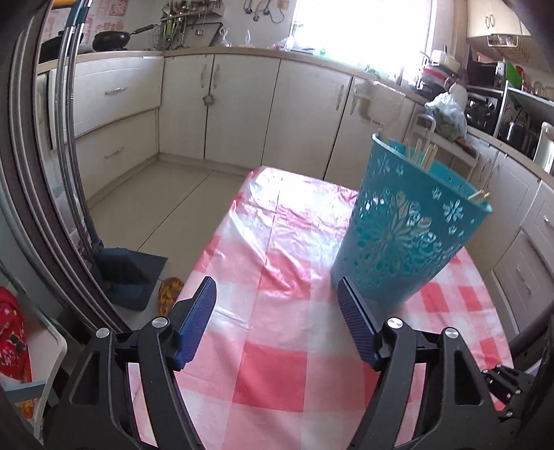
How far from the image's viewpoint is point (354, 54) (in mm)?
1131

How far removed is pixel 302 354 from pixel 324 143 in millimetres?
1089

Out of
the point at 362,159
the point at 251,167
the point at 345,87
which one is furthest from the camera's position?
the point at 251,167

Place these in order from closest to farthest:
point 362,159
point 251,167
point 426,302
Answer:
point 426,302 → point 362,159 → point 251,167

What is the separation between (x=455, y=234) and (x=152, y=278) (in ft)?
2.54

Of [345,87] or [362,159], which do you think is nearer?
[345,87]

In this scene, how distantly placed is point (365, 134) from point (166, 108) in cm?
118.1

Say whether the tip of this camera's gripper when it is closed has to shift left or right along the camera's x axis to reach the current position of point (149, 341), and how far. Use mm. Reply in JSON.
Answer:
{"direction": "left", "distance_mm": 46}

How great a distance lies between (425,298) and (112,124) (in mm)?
1297

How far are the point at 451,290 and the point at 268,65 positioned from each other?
3.773 ft

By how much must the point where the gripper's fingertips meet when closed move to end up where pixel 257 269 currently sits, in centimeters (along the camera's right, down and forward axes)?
(-1.9, 1.2, 9.5)

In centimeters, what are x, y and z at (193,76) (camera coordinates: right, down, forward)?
(-46.5, -83.9, 92.4)

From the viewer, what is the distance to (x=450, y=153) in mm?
873

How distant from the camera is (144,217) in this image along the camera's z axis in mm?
865

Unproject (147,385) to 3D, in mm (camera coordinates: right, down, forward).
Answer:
(-37, 47, 40)

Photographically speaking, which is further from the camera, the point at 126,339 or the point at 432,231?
the point at 432,231

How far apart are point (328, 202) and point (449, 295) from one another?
26.5 centimetres

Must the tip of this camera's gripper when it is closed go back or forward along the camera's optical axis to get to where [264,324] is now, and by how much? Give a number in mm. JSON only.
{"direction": "forward", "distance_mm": 45}

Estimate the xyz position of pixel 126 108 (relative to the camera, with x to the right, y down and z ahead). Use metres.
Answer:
(-0.772, -0.607, 0.784)

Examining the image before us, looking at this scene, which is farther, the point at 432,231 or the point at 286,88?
the point at 286,88

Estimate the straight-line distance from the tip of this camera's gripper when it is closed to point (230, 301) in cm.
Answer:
7.9

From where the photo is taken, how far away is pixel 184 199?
102.8 cm

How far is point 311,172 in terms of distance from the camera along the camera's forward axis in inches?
46.73

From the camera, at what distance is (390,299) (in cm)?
17.7

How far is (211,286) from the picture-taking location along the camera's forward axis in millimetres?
111

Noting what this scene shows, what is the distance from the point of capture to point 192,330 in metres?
0.08

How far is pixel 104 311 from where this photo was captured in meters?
0.30
